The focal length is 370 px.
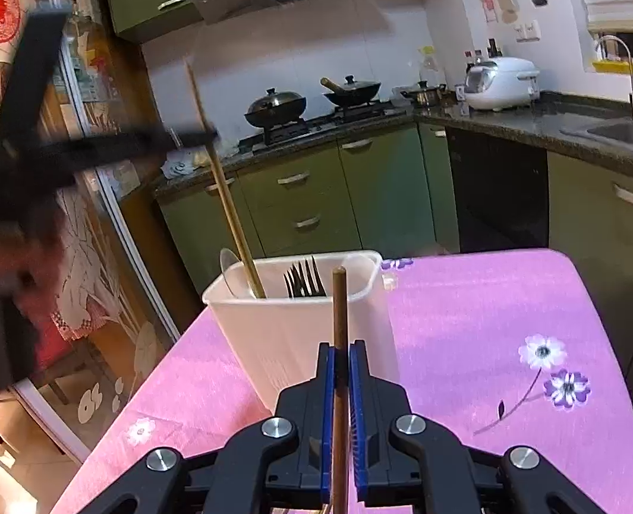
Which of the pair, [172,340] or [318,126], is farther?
[318,126]

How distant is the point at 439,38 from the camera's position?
1850 mm

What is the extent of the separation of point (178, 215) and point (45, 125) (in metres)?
0.862

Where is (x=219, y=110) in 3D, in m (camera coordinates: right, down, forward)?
(-0.569, -0.844, 1.952)

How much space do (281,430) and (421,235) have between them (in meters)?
1.888

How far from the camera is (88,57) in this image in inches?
45.93

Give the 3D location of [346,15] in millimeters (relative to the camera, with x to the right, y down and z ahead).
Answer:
(158, -1443, 1836)

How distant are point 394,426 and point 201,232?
1.699 meters

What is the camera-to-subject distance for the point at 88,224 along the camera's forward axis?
989mm

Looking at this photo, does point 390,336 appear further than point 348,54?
No

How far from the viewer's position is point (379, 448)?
7.5 centimetres

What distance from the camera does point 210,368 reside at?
18.15 inches

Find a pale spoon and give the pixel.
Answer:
(228, 265)

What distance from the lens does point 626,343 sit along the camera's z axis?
64.9 centimetres

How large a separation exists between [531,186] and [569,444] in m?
0.902

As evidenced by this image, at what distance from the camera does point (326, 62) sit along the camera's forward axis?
1.931m

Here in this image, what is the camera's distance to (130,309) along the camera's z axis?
111.7cm

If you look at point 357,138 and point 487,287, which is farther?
point 357,138
